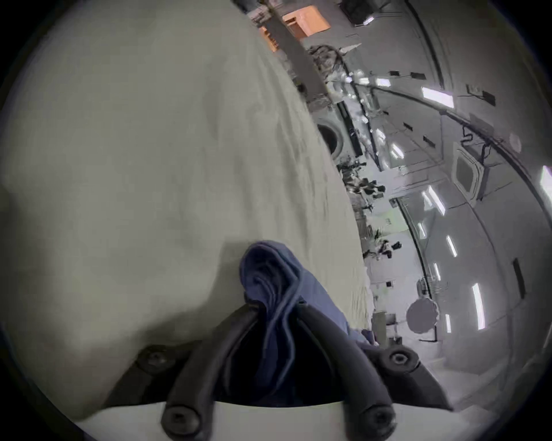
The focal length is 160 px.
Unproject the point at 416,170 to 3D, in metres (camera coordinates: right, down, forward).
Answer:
(5.876, -2.110, 4.984)

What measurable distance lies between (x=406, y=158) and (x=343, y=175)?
10.529 ft

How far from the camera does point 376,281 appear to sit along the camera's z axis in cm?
400.8

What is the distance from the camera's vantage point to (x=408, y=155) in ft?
17.50

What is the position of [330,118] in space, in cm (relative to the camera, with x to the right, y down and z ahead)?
(46.4, -88.0, 117.8)

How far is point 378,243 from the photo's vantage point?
12.552ft

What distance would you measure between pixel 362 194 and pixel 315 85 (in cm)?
401.8

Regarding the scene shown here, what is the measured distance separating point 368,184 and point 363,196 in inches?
20.57

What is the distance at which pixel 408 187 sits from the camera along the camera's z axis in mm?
5571

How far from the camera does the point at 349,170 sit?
20.843 feet

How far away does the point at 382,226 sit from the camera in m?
4.67

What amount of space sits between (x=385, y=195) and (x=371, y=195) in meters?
2.92

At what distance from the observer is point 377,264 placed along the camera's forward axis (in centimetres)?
414.6

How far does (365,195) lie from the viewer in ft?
13.76

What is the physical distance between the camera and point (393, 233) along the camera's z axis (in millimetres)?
4272

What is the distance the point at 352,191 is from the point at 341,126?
3.59m

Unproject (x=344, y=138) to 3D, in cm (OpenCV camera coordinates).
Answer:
(62.1, -74.9, 128.8)
